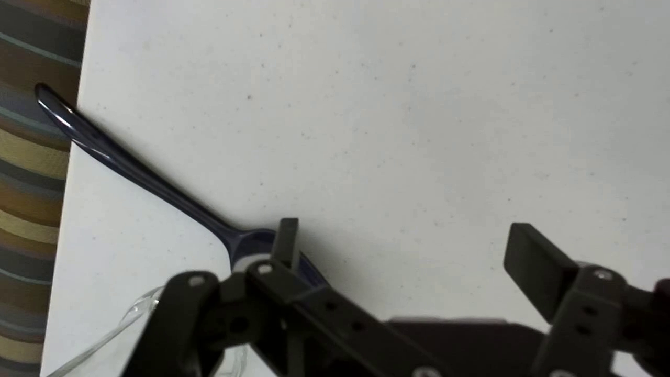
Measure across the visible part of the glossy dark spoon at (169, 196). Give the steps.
Physical size ≈ 15.1 cm
Endpoints: (56, 124), (259, 254)
Size in pixels = √((259 - 56)² + (254 - 124)²) = 241 px
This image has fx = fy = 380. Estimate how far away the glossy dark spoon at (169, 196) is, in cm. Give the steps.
Depth = focal length · physical size / size in pixels = 380 · 15.1 / 241 = 23.8 cm
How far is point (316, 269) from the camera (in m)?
0.223
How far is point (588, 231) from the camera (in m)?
0.197
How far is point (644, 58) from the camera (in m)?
0.172
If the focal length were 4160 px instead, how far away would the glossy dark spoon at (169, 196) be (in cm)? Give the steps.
Depth = focal length · physical size / size in pixels = 4160 · 15.1 / 241 = 260.6 cm
